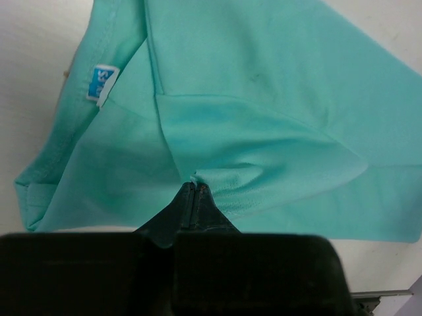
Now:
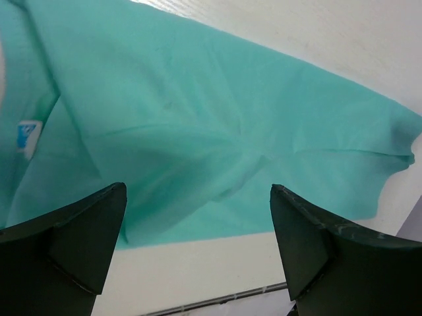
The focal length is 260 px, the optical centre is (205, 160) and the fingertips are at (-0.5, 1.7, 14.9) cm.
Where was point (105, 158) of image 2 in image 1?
[173, 121]
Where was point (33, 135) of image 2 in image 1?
[108, 82]
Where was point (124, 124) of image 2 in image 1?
[204, 88]
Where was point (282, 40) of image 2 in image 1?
[373, 25]
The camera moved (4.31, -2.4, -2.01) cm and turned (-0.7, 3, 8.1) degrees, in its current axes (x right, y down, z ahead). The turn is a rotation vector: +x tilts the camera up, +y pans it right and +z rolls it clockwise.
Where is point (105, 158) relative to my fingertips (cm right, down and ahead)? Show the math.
Match in image 1: (173, 121)
Lens distortion: small
With the camera's turn undone = (173, 121) rotated by (0.7, -3, -8.1) degrees = (154, 123)
Disparity in x = 154 − 105 = 49 px
Pixels from centre = 154 − 205 = -51 px
Depth = (focal length × move right − pixels from centre × move ahead) / disparity = (260 × 4.31 − (-51) × (-2.01)) / 49 = (1120.6 − 102.51) / 49 = 1018.09 / 49 = 20.8 cm
Right of the camera = (x − centre x) × depth / focal length = (105 − 205) × 20.8 / 260 = -8.0 cm
Down from the camera = (y − centre y) × depth / focal length = (158 − 160) × 20.8 / 260 = -0.2 cm
Offset = (right, down, depth) − fingertips = (-8.0, -0.2, 20.8) − (-0.5, 1.7, 14.9) = (-7.5, -1.9, 5.9) cm
Between the fingers? no
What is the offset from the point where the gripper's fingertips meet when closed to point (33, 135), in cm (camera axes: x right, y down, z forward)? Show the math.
Match in image 1: (108, 82)
Lens distortion: small
With the camera's turn undone = (108, 82) rotated by (0.7, -3, -8.1) degrees = (81, 93)
Disparity in x = 81 − 33 = 48 px
Pixels from centre = 81 − 205 = -124 px
Depth = (focal length × move right − pixels from centre × move ahead) / disparity = (260 × 4.31 − (-124) × (-2.01)) / 48 = (1120.6 − 249.24) / 48 = 871.36 / 48 = 18.2 cm
Right of the camera ≈ -12.3 cm
Down from the camera ≈ -1.8 cm
Offset = (right, down, depth) − fingertips = (-12.3, -1.8, 18.2) − (-0.5, 1.7, 14.9) = (-11.8, -3.5, 3.3) cm
Between the fingers? no
